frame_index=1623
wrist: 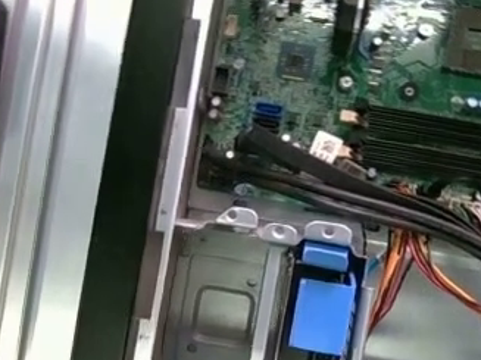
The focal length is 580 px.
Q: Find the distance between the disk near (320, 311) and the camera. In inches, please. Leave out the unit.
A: 8.3
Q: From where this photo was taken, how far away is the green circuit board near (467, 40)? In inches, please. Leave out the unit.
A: 13.9
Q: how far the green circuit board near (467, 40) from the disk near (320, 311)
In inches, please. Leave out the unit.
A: 8.8
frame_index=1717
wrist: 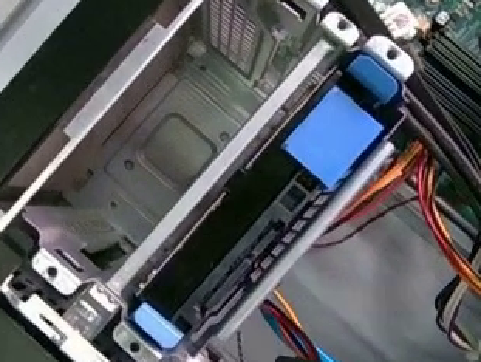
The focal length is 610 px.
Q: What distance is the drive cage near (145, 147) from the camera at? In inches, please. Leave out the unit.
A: 13.7
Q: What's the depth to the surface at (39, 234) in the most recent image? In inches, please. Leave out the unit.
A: 7.6
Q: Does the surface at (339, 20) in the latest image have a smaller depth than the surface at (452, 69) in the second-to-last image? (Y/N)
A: Y.
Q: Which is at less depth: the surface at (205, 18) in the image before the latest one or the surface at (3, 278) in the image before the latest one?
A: surface at (205, 18) in the image before the latest one
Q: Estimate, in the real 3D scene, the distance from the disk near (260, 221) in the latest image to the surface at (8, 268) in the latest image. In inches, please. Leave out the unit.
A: 3.2
